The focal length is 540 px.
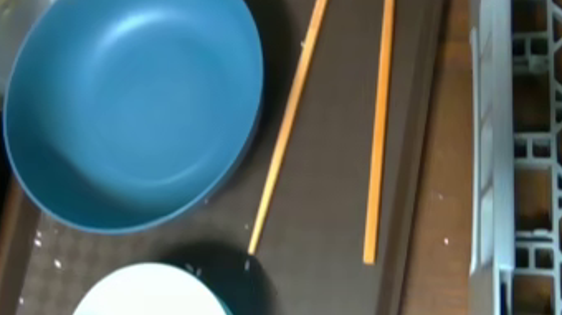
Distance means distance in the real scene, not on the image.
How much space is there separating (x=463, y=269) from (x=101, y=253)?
259mm

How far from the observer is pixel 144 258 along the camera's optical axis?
1.278 feet

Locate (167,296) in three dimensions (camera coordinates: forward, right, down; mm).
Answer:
(354, -75, 93)

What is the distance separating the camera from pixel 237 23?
0.386 meters

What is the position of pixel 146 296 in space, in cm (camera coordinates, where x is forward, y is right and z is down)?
(35.2, -8.9, 9.2)

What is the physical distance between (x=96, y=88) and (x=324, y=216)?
214mm

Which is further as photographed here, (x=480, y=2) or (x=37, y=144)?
(x=37, y=144)

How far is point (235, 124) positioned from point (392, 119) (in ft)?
0.362

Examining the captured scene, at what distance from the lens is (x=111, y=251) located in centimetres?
39.8

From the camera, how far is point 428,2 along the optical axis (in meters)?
0.376

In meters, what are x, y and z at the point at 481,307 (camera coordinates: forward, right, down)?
(0.262, 0.101, 0.076)

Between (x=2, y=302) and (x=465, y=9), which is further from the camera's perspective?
(x=2, y=302)

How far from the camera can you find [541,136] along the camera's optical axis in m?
0.319

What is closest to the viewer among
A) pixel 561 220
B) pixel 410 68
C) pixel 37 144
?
pixel 561 220

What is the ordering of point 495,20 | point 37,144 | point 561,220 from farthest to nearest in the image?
point 37,144 > point 561,220 > point 495,20

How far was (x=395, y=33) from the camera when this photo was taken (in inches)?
14.86

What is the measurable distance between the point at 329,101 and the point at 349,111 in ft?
0.054

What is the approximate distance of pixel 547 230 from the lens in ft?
1.025

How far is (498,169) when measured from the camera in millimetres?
243

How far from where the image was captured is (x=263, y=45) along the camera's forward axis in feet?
1.333

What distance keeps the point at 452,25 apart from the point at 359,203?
0.138m

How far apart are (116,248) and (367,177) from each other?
7.57 inches

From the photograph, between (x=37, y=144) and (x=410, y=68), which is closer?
(x=410, y=68)
